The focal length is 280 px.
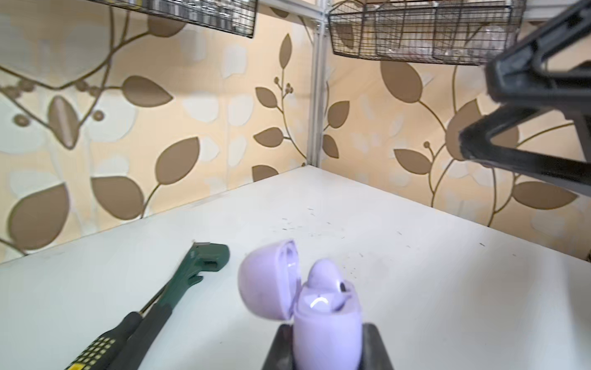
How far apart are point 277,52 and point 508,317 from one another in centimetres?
70.9

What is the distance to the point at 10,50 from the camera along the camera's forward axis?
41.8cm

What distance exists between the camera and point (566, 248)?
1.725 feet

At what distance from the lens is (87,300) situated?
38.3 centimetres

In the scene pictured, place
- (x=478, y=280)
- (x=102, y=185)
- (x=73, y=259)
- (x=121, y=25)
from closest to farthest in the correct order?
(x=478, y=280) → (x=73, y=259) → (x=121, y=25) → (x=102, y=185)

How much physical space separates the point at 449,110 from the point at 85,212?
770 mm

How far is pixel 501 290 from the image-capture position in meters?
0.391

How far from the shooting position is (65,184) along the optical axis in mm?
498

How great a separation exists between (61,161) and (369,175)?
68.3 centimetres

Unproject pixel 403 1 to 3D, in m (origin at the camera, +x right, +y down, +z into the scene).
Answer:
(0.255, -0.398, 0.616)

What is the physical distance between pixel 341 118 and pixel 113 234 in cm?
62.4

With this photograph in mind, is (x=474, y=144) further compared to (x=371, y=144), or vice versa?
(x=371, y=144)

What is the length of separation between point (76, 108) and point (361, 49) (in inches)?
23.87

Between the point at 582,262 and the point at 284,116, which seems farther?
the point at 284,116

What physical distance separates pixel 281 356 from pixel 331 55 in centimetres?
85.8

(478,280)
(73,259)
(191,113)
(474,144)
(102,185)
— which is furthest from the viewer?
(191,113)

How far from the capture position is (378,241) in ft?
1.658

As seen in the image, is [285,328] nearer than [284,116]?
Yes

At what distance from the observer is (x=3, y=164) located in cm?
44.4

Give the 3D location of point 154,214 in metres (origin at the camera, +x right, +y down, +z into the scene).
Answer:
(-0.284, 0.056, 0.613)

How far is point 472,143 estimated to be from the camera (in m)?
0.129

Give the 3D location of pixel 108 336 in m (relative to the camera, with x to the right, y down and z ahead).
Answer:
(-0.182, 0.140, 0.302)

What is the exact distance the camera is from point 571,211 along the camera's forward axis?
508 mm
